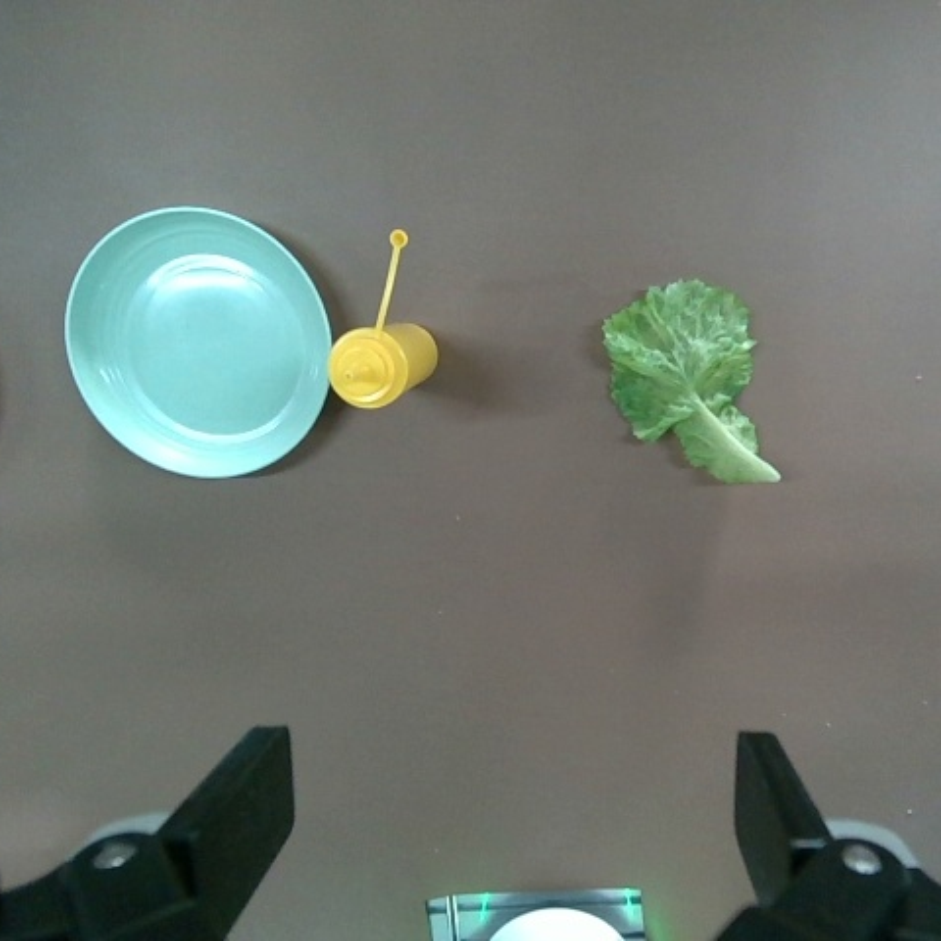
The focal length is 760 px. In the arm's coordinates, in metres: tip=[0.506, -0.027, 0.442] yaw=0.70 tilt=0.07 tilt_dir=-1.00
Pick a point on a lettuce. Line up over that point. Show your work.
Lettuce: at (687, 373)
Where the gripper would land: (557, 445)
Gap right in the image ≈ 0.099 m
Gap up in the image ≈ 0.057 m
Image right, in the arm's axes = (cos(yaw), sin(yaw)) = (cos(0.70), sin(0.70)) = (0.765, 0.644)
Image up, in the arm's axes = (-sin(yaw), cos(yaw)) = (-0.644, 0.765)
Move = gap right × image right + gap up × image up = 0.099 × (0.765, 0.644) + 0.057 × (-0.644, 0.765) = (0.039, 0.107) m
New position = tip + move = (0.506, -0.027) + (0.039, 0.107) = (0.545, 0.080) m
Distance to move = √(0.039² + 0.107²) = 0.114 m
Lined up before moving (within 0.02 m)? 0.114 ≥ 0.02, so no
